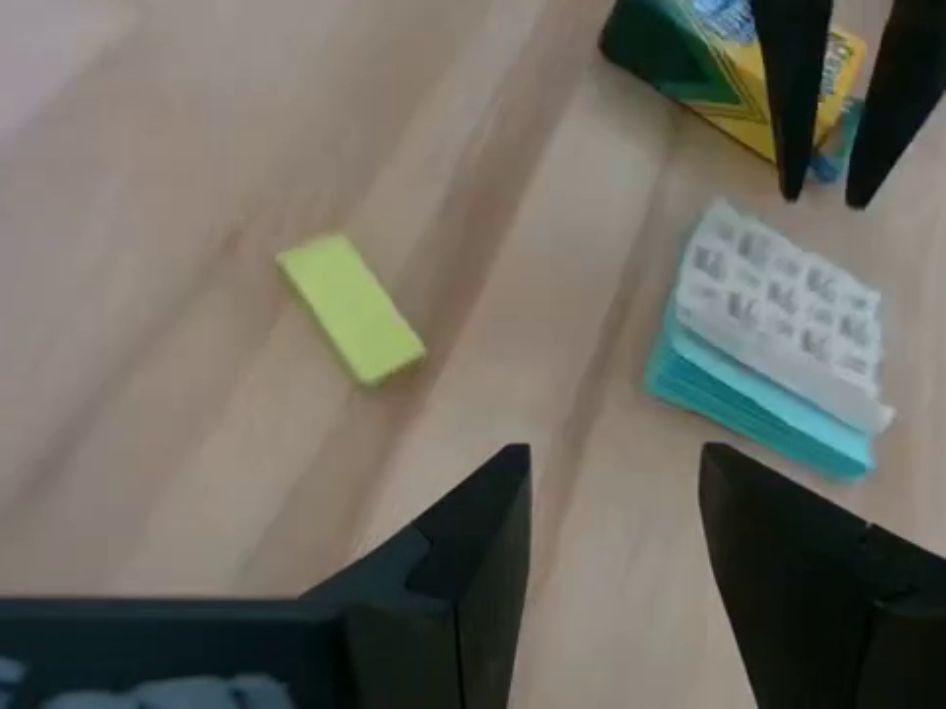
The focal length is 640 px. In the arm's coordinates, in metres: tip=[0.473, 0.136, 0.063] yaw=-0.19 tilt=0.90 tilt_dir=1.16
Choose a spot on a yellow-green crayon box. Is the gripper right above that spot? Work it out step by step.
Yellow-green crayon box: at (738, 71)
Spot straight below the gripper: (525, 553)
Offset right in the image ≈ 0.073 m
Offset up in the image ≈ 0.179 m
Image right, in the arm's axes = (cos(yaw), sin(yaw)) = (cos(-0.19), sin(-0.19)) = (0.982, -0.189)
Image up, in the arm's axes = (-sin(yaw), cos(yaw)) = (0.189, 0.982)
Move = offset right × image right + offset up × image up = 0.073 × (0.982, -0.189) + 0.179 × (0.189, 0.982) = (0.106, 0.162) m
Target = tip + move = (0.473, 0.136) + (0.106, 0.162) = (0.579, 0.298) m
Distance to move = √(0.106² + 0.162²) = 0.194 m
Lined up (within 0.02 m)? 0.194 ≥ 0.02, so no
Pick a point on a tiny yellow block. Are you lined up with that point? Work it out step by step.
Tiny yellow block: at (351, 312)
Spot straight below the gripper: (525, 553)
Offset right in the image ≈ -0.053 m
Offset up in the image ≈ 0.060 m
Image right, in the arm's axes = (cos(yaw), sin(yaw)) = (cos(-0.19), sin(-0.19)) = (0.982, -0.189)
Image up, in the arm's axes = (-sin(yaw), cos(yaw)) = (0.189, 0.982)
Move = offset right × image right + offset up × image up = -0.053 × (0.982, -0.189) + 0.060 × (0.189, 0.982) = (-0.041, 0.069) m
Target = tip + move = (0.473, 0.136) + (-0.041, 0.069) = (0.432, 0.205) m
Distance to move = √((-0.041)² + 0.069²) = 0.080 m
Lined up (within 0.02 m)? 0.080 ≥ 0.02, so no
